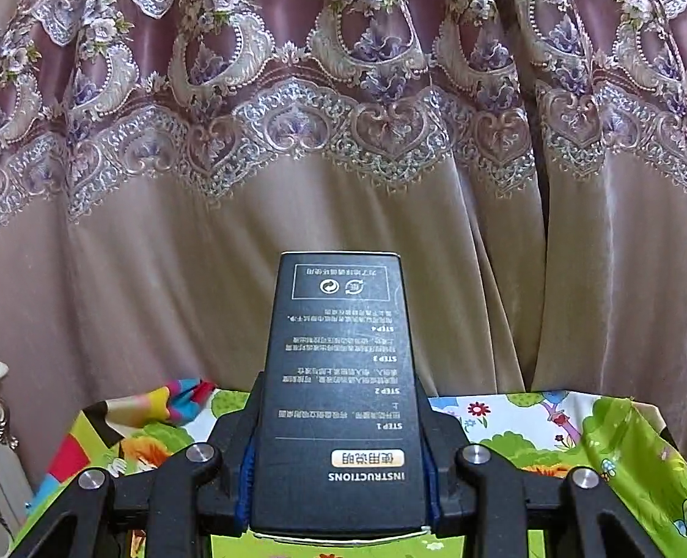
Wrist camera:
The actual distance between the surface at (251, 418) and the surface at (529, 380) is close to 0.75 meters.
From where the picture was taken, the surface at (447, 52) is about 0.59 meters away.
As far as I can tell, the surface at (626, 213) is 0.56 meters from the camera.
In this image, the depth of the surface at (618, 439) is roughly 0.44 meters.
